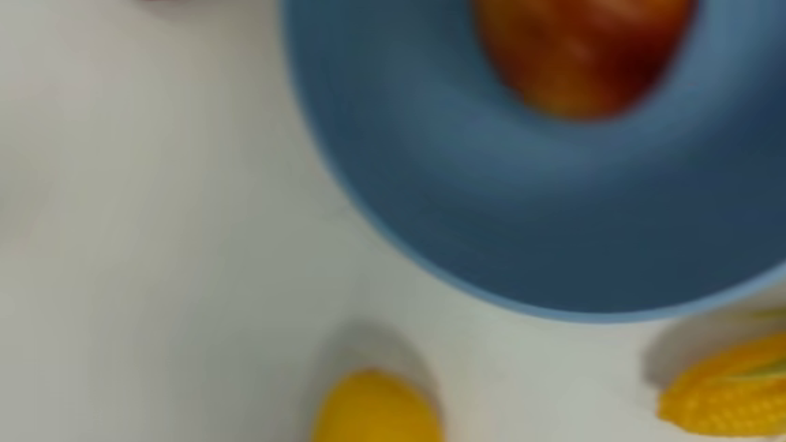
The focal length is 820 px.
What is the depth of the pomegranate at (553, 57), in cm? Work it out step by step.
True size ≈ 6.5 cm
Opposite edges: (489, 57), (672, 57)
Size in the image = 672 - 489 = 183 px
Distance from the camera = focal length · true size / size in the image = 820 · 6.5 / 183 = 29.1 cm
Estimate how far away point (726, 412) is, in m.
0.299
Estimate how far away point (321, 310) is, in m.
0.371
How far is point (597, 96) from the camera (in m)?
0.283
